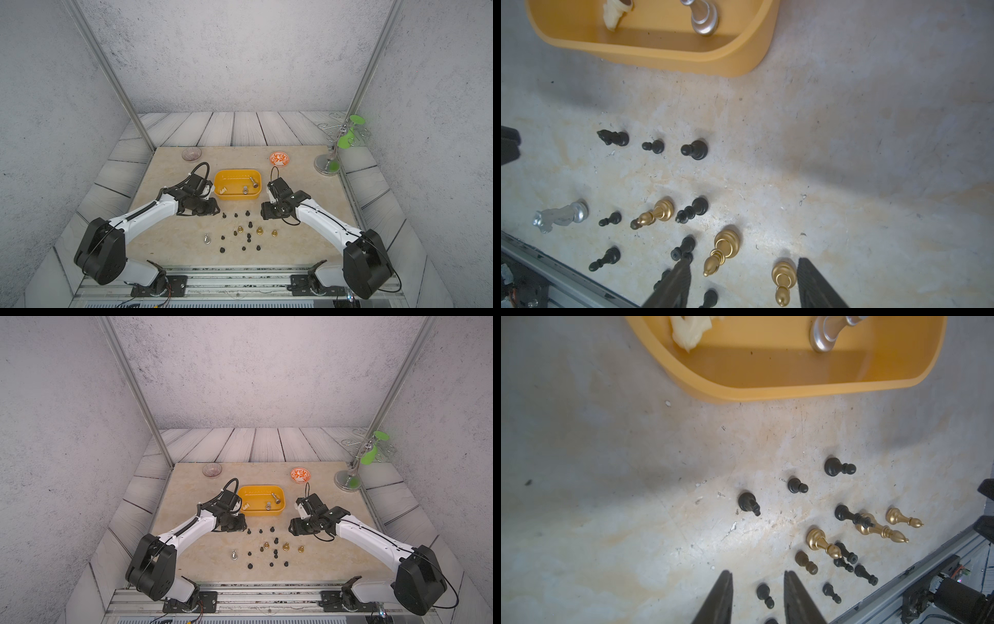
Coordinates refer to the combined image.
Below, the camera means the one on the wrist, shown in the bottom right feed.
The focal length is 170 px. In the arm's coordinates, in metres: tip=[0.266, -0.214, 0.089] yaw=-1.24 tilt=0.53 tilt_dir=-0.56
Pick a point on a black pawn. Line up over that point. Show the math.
Black pawn: at (765, 595)
Where the gripper would land: (719, 522)
Offset right in the picture ~ 0.046 m
Offset up in the picture ~ -0.085 m
Picture right, in the arm's axes = (cos(yaw), sin(yaw)) = (cos(-1.24), sin(-1.24)) = (0.325, -0.946)
Picture up, in the arm's axes = (-sin(yaw), cos(yaw)) = (0.946, 0.325)
Move = offset right * picture right + offset up * picture up = 0.046 * (0.325, -0.946) + (-0.085) * (0.946, 0.325) = (-0.065, -0.071) m
Goal = tip + move = (0.266, -0.214) + (-0.065, -0.071) = (0.201, -0.285) m
Length of the move = sqrt((-0.065)**2 + (-0.071)**2) = 0.096 m
Lined up before the move (within 0.02 m)? 0.096 >= 0.02, so no
